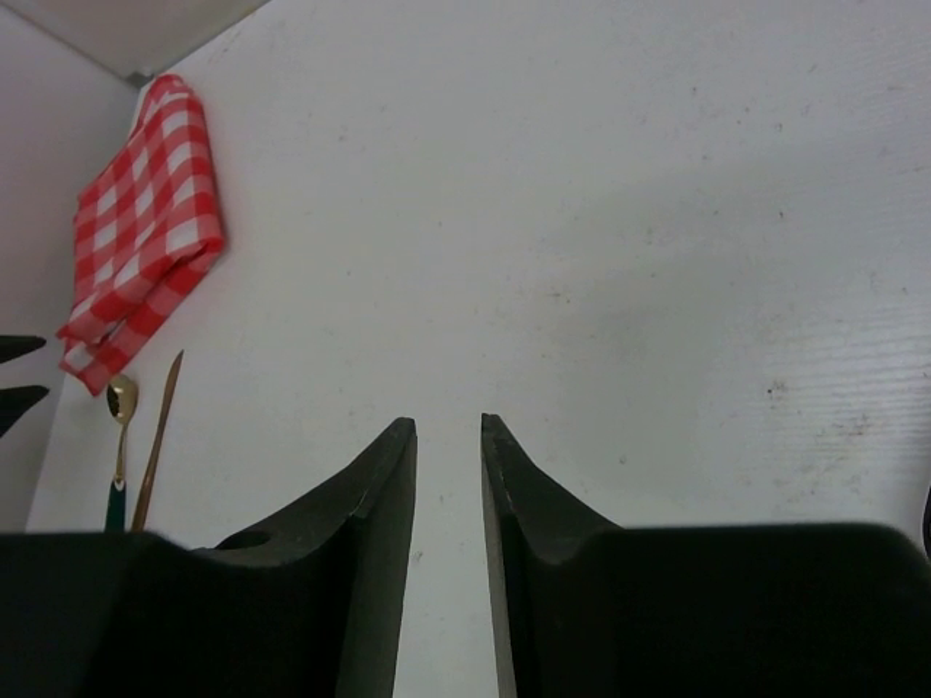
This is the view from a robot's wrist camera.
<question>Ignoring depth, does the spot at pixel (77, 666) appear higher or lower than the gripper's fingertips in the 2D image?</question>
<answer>In the 2D image, the spot at pixel (77, 666) appears lower than the gripper's fingertips.</answer>
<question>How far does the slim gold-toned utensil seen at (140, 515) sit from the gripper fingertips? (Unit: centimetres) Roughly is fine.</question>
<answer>The slim gold-toned utensil seen at (140, 515) is 45 centimetres away.</answer>
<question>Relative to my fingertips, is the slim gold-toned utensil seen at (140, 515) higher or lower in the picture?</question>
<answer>The slim gold-toned utensil seen at (140, 515) is lower in the picture.</answer>
